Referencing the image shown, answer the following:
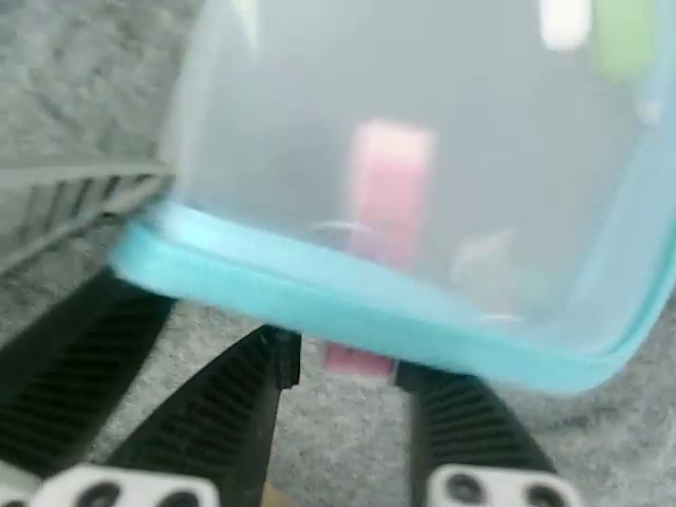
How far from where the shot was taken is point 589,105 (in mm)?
171

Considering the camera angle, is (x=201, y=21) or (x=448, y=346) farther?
(x=201, y=21)

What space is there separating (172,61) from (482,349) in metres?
0.137

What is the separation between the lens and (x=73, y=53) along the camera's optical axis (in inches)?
6.38

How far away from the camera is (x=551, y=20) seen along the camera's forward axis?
0.159 metres

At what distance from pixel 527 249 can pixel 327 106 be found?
0.295 ft

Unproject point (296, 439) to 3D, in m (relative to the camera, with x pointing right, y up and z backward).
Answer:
(-0.027, -0.097, -0.250)

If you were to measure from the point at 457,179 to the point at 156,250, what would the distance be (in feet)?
0.350

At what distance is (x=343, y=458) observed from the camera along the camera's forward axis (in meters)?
0.256

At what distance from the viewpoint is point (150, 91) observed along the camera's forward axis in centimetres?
16.8

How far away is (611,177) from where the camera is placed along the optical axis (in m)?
0.181

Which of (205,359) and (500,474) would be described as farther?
(205,359)

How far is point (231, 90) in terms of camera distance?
0.151 metres

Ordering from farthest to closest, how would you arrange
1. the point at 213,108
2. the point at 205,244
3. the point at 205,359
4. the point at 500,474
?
the point at 205,359 > the point at 213,108 > the point at 205,244 > the point at 500,474

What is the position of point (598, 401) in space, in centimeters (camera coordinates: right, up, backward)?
(12.2, -7.2, -23.2)

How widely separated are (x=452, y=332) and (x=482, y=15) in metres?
0.111

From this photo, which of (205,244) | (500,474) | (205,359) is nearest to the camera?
(500,474)

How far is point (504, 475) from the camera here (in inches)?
2.94

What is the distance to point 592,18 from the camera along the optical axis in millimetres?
159

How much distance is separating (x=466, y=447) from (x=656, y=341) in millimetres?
173

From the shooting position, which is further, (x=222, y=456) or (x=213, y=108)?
(x=213, y=108)

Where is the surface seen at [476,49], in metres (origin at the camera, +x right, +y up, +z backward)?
(0.043, 0.068, -0.160)

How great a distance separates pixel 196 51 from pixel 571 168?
13.8cm
